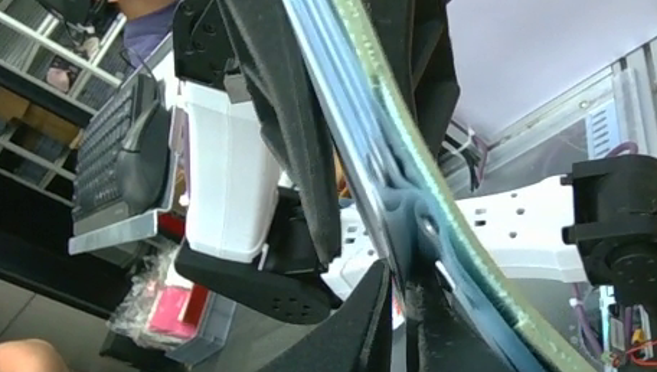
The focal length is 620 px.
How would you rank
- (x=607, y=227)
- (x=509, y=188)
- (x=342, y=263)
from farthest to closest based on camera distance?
(x=509, y=188) > (x=342, y=263) > (x=607, y=227)

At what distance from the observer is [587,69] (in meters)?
0.681

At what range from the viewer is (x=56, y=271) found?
13.491ft

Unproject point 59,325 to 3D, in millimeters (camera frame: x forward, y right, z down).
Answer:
(4092, -1622, 858)

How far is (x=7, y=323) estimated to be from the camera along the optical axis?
13.345 ft

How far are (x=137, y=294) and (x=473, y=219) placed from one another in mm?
3716

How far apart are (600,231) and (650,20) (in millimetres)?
361

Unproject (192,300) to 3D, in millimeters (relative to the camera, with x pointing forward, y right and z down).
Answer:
(3602, -737, 639)

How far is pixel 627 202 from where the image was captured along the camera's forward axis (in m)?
0.375

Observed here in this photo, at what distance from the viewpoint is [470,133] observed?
31.12 inches

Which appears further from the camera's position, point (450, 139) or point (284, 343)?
point (284, 343)

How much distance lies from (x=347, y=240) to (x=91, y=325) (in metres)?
3.999

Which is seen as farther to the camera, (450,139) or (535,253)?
(450,139)

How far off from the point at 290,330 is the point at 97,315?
5.735 ft

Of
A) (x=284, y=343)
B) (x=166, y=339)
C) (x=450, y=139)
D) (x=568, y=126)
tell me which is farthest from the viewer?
(x=166, y=339)

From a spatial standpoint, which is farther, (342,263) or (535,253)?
(342,263)

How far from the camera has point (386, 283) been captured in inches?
4.91

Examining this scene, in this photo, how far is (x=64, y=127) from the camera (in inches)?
176.43

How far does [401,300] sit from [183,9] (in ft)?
0.726

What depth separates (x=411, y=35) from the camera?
16.0 cm

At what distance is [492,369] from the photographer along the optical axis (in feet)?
0.266

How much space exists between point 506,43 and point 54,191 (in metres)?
4.317

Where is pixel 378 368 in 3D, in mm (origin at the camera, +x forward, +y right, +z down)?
(91, 7, 27)
